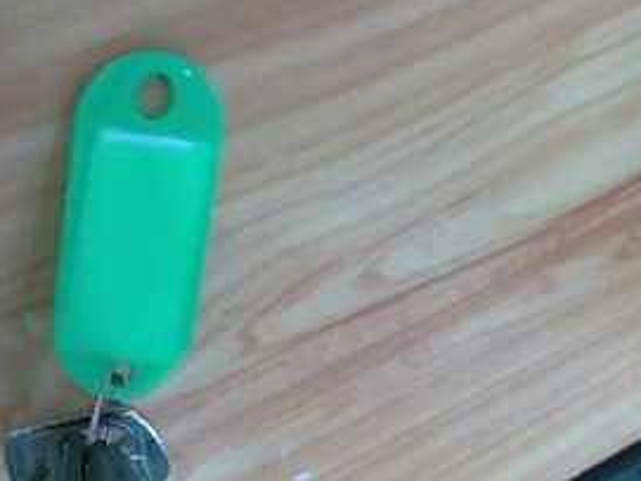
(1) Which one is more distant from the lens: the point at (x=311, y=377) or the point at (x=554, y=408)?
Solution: The point at (x=554, y=408)
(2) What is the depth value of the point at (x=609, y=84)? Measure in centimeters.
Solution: 19.4 cm
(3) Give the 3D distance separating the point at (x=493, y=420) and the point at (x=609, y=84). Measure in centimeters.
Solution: 6.7 cm
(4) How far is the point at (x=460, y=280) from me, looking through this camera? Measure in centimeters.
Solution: 19.2 cm
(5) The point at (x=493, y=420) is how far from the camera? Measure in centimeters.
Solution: 21.3 cm
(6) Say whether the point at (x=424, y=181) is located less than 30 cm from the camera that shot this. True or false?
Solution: True
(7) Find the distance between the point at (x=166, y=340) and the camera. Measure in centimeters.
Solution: 14.6 cm
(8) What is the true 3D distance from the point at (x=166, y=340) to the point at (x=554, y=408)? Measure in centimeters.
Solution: 10.6 cm
